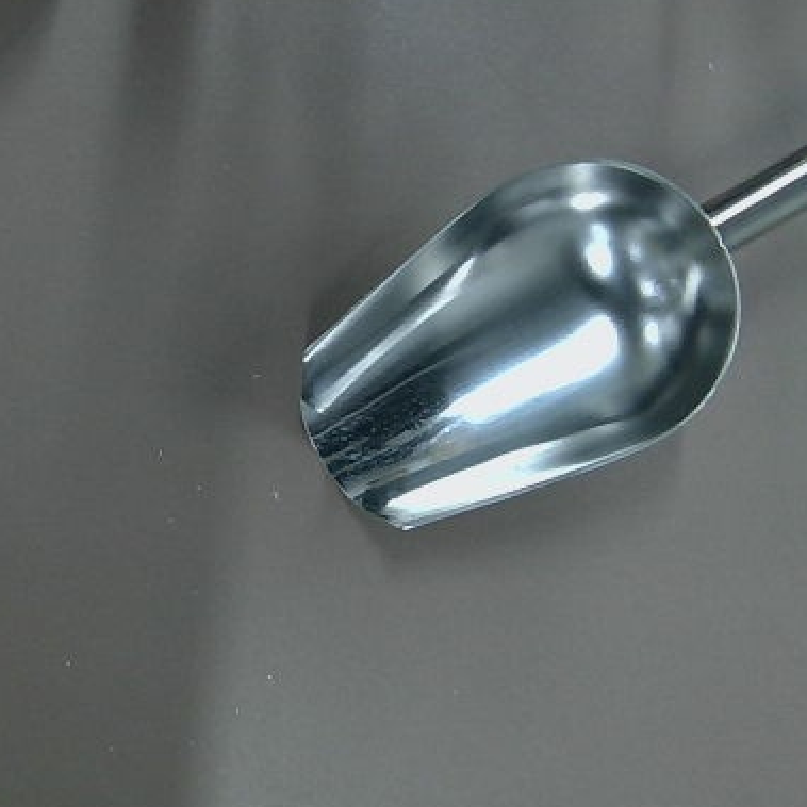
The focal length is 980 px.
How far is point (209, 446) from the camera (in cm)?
34.9
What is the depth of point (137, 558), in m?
0.34
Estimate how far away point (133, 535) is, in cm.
34.6
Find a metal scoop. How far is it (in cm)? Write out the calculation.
Position in the image: (556, 331)
Opposite edges: (597, 163), (711, 391)
Span in pixels = sqrt((711 - 597)^2 + (391 - 163)^2) = 255 px
True span: about 8.2 cm
Distance = focal length * true span / span in pixels = 980 * 8.2 / 255 = 31.5 cm
